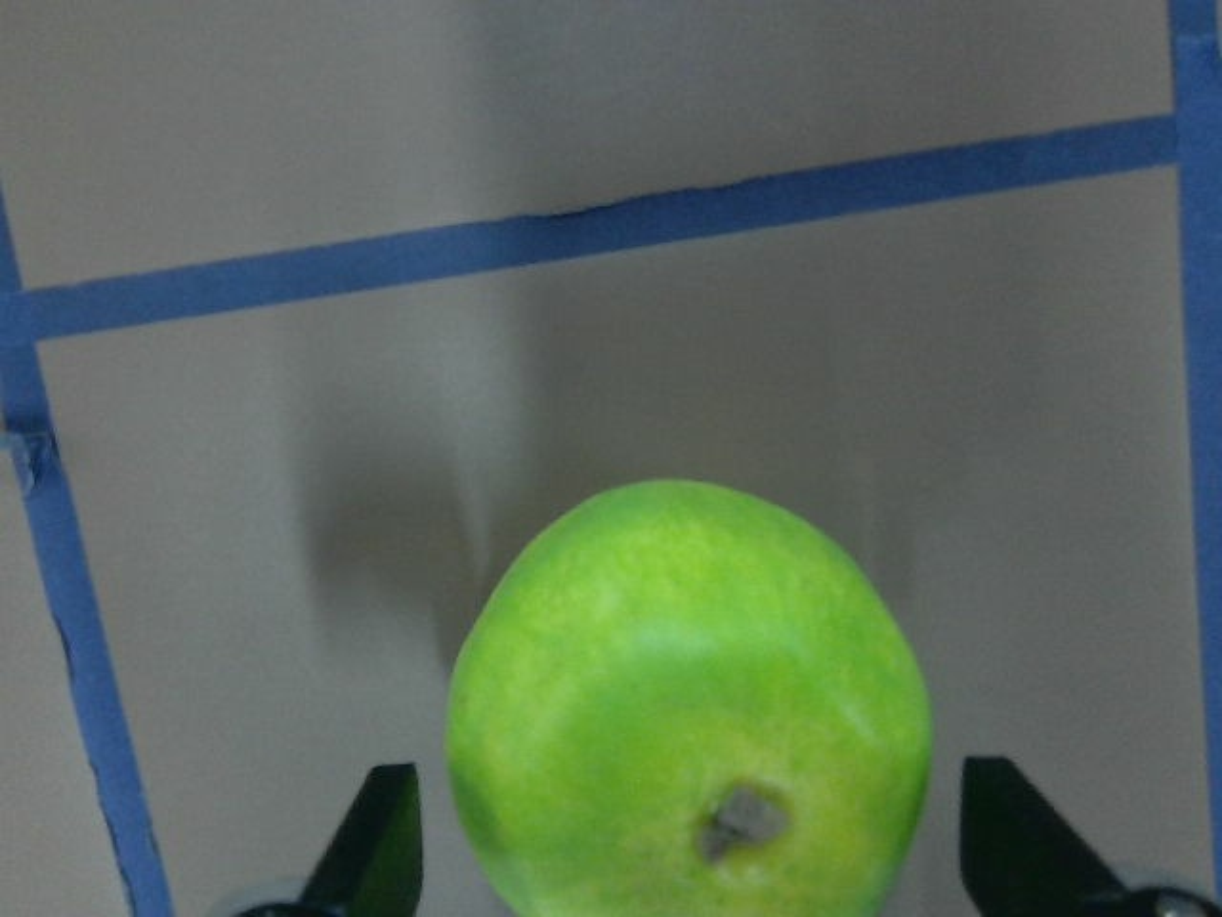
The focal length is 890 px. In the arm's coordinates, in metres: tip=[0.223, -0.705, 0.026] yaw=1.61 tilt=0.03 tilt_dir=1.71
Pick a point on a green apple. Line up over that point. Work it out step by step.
Green apple: pixel (690, 725)
Going straight down, the gripper lands at: (684, 779)
Gap right in the picture ≈ -0.003 m
Gap up in the picture ≈ 0.025 m
Picture right, in the arm's axes = (cos(yaw), sin(yaw)) = (cos(1.61), sin(1.61)) = (-0.039, 0.999)
Picture up, in the arm's axes = (-sin(yaw), cos(yaw)) = (-0.999, -0.039)
Move = gap right × picture right + gap up × picture up = -0.003 × (-0.039, 0.999) + 0.025 × (-0.999, -0.039) = (-0.025, -0.004) m
New position = tip + move = (0.223, -0.705) + (-0.025, -0.004) = (0.198, -0.709) m
Length of the move = √((-0.025)² + (-0.004)²) = 0.025 m
Lined up before the move (within 0.02 m)? 0.025 ≥ 0.02, so no
